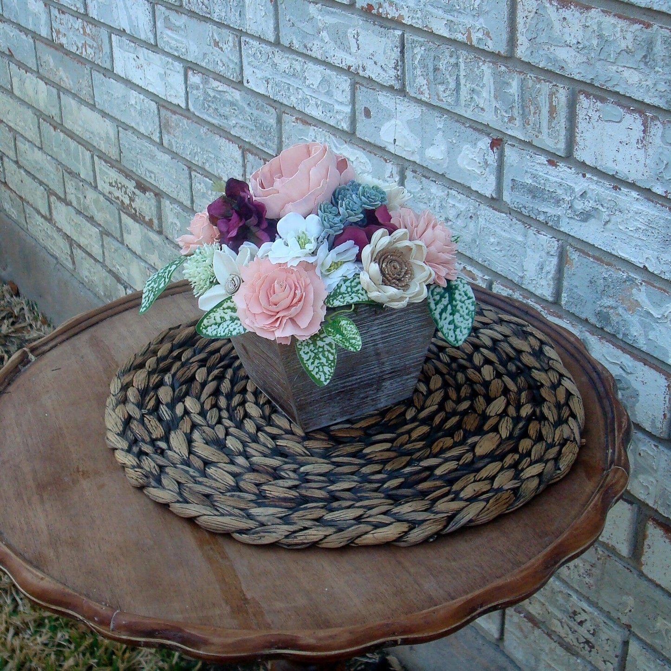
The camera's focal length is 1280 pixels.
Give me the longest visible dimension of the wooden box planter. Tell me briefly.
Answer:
End to end, the wooden box planter spans about 14.8cm.
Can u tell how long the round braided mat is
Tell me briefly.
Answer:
Physically, the round braided mat is about 39.7cm in length.
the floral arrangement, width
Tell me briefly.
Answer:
The real-world width of the floral arrangement is close to 23.7cm.
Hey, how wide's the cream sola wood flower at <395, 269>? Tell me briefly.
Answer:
The physical width of the cream sola wood flower at <395, 269> comes out to 6.4cm.
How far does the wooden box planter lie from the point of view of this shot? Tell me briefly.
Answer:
Measured from the camera, the wooden box planter is 108.8cm away.
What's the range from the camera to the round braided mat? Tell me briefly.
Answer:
From the viewpoint of this photo, the round braided mat is 106.3cm away.
